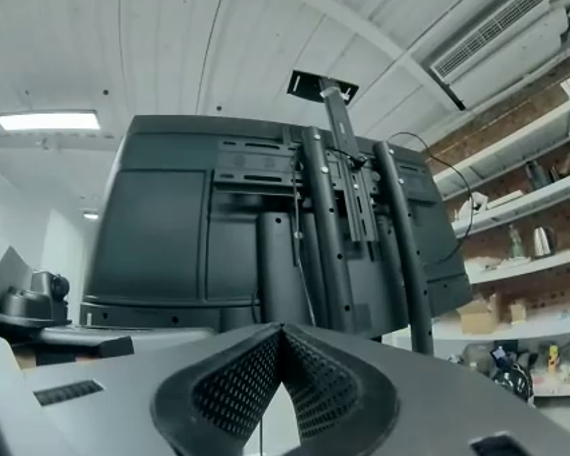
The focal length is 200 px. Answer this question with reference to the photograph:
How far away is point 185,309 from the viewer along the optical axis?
357 millimetres

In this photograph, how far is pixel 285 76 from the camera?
158.0cm

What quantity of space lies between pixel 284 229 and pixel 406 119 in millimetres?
2523

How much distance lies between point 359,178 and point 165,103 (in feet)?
6.991

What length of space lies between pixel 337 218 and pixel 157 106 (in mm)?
2252

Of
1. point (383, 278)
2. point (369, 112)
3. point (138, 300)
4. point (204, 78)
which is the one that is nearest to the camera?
point (138, 300)

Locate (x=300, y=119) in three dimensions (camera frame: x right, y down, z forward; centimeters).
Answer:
(17.1, -121.3, 211.4)

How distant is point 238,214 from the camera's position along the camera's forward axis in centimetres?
47.5

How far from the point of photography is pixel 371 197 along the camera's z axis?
49.7 centimetres

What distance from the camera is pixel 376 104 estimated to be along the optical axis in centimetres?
188.8

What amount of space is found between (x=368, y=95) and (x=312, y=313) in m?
2.206

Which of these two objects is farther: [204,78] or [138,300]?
[204,78]

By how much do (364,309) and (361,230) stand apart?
0.587ft

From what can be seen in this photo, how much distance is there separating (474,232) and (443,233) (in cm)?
156.8

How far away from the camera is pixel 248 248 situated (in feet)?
1.478

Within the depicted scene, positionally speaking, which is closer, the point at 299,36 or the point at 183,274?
the point at 183,274

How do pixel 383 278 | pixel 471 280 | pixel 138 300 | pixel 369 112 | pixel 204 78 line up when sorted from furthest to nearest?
pixel 369 112 → pixel 204 78 → pixel 471 280 → pixel 383 278 → pixel 138 300

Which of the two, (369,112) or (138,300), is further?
(369,112)

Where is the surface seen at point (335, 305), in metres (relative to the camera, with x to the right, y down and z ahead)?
(0.086, 0.134, 0.334)

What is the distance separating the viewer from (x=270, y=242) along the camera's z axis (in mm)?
438

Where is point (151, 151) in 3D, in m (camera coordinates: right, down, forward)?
(-0.368, -0.209, 0.487)

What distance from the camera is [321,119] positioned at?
2.125m

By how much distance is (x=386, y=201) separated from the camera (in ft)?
1.665
